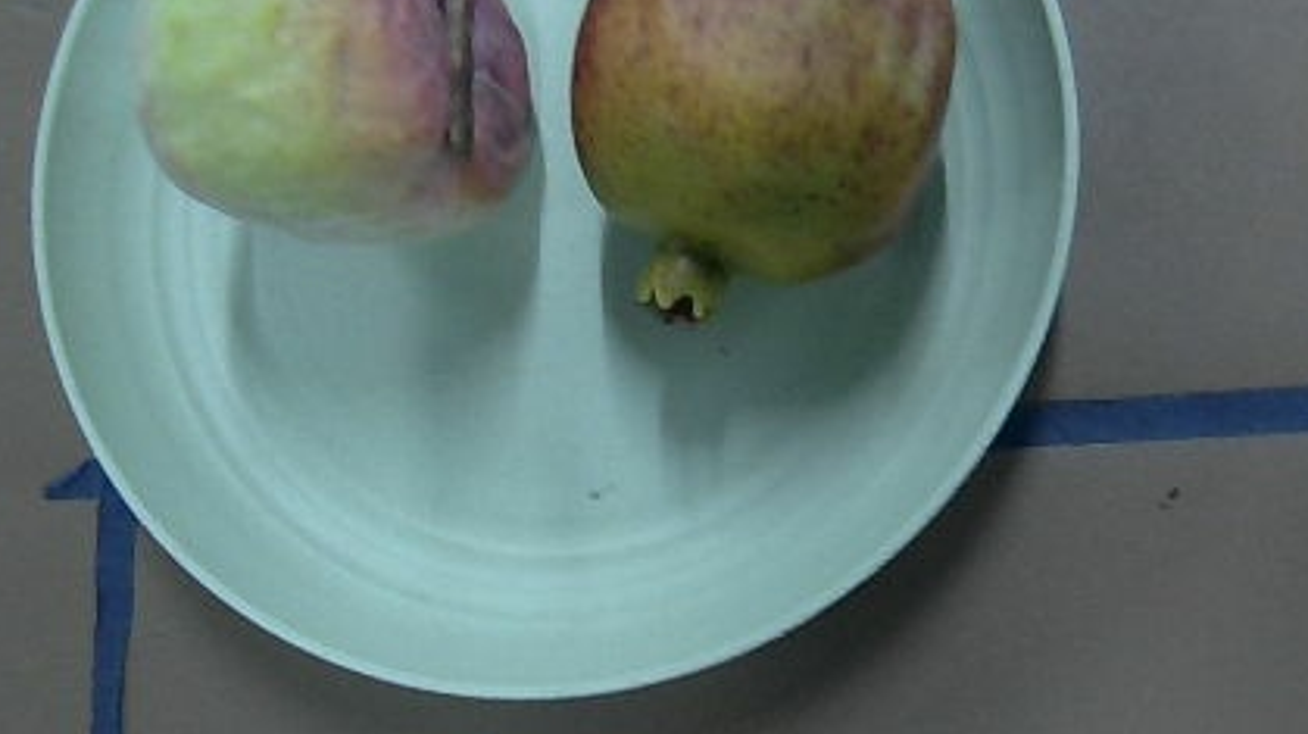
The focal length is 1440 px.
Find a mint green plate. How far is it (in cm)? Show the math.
Location: (476, 479)
Endpoints: (35, 217), (1072, 217)
Apparent size = 1072 - 35 = 1037 px
Actual size ≈ 22.6 cm
Distance = focal length · actual size / apparent size = 1440 · 22.6 / 1037 = 31.4 cm
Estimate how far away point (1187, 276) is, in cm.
32.0
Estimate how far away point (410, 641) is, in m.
0.312
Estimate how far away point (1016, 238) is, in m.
0.304
